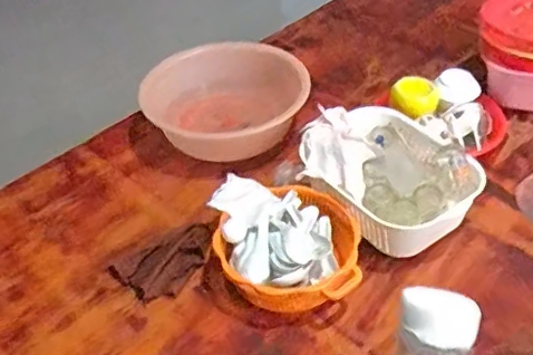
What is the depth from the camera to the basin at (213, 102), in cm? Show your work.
Edge pixels: (138, 95), (309, 95)
Real size across the view ≈ 35.0 cm
Size in pixels = 309 - 138 = 171 px
Focal length ≈ 630 px
Depth = focal length * real size / size in pixels = 630 * 35.0 / 171 = 128.9 cm
